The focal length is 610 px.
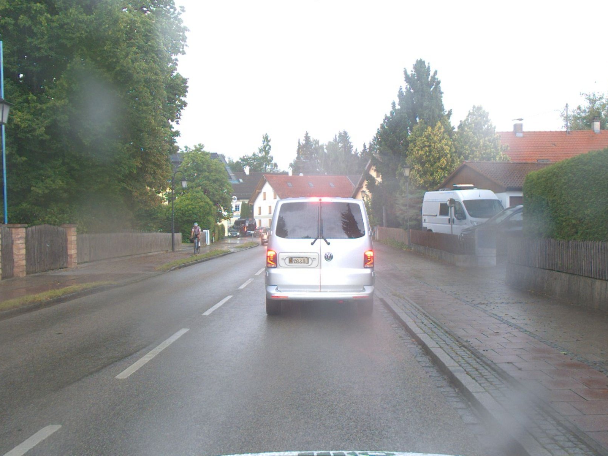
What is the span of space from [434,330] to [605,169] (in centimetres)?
403

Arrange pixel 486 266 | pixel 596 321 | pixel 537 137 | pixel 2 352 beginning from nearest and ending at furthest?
pixel 2 352, pixel 596 321, pixel 486 266, pixel 537 137

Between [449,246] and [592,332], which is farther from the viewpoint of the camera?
[449,246]

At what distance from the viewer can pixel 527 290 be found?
41.8 ft

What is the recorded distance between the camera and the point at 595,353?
22.1ft

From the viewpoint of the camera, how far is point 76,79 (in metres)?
19.9

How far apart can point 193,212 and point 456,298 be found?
137 feet

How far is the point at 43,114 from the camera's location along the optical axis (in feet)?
63.7

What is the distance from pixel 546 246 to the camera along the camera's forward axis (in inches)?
486

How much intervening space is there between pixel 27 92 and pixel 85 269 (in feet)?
20.4

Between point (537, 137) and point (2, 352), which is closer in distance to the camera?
point (2, 352)

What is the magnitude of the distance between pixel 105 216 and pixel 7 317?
658 inches

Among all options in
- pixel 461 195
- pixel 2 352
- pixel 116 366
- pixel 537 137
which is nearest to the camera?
pixel 116 366

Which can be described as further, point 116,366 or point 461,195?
point 461,195

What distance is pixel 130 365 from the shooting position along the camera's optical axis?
683 cm

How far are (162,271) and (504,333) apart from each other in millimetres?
15740

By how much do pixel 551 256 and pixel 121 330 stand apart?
820 centimetres

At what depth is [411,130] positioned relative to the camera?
131ft

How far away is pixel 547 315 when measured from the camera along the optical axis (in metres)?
9.43

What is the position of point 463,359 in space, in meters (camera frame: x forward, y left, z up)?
(6.56, -1.71, -1.34)

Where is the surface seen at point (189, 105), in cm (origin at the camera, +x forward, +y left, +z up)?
(3523, 656, 671)

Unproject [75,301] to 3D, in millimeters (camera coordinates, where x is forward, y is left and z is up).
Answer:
(12613, 4674, -1425)

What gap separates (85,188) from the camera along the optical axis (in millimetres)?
21685
